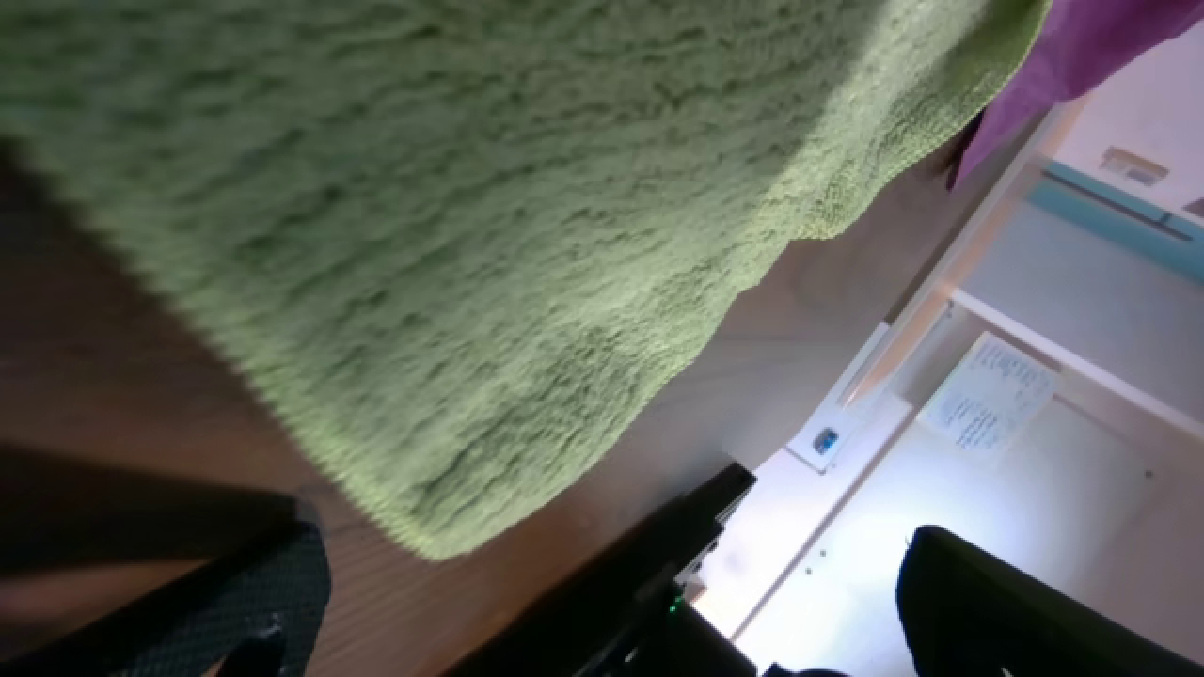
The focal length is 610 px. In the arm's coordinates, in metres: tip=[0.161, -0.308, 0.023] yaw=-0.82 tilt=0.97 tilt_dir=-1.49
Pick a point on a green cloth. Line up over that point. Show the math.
Green cloth: at (454, 200)
Spot straight below the gripper: (467, 433)
Error right in the image ≈ 0.011 m (measured parallel to the ground, though from here the point appears left of the landing spot)
Error up in the image ≈ 0.047 m
Image right, in the arm's axes = (cos(yaw), sin(yaw)) = (cos(-0.82), sin(-0.82)) = (0.682, -0.731)
Image up, in the arm's axes = (-sin(yaw), cos(yaw)) = (0.731, 0.682)
Move = error right × image right + error up × image up = 0.011 × (0.682, -0.731) + 0.047 × (0.731, 0.682) = (0.042, 0.024) m
Target = tip + move = (0.161, -0.308) + (0.042, 0.024) = (0.203, -0.284) m
Length of the move = √(0.042² + 0.024²) = 0.048 m
Lined up already (within 0.02 m)? 0.048 ≥ 0.02, so no
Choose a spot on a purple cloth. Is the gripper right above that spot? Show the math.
Purple cloth: at (1097, 31)
Spot straight below the gripper: (467, 433)
Error right in the image ≈ 0.419 m
Error up in the image ≈ -0.093 m (measured parallel to the ground, though from here the point appears above the landing spot)
Image right, in the arm's axes = (cos(yaw), sin(yaw)) = (cos(-0.82), sin(-0.82)) = (0.682, -0.731)
Image up, in the arm's axes = (-sin(yaw), cos(yaw)) = (0.731, 0.682)
Move = error right × image right + error up × image up = 0.419 × (0.682, -0.731) + (-0.093) × (0.731, 0.682) = (0.218, -0.370) m
Target = tip + move = (0.161, -0.308) + (0.218, -0.370) = (0.379, -0.678) m
Length of the move = √(0.218² + (-0.370)²) = 0.429 m
Lined up (within 0.02 m)? 0.429 ≥ 0.02, so no
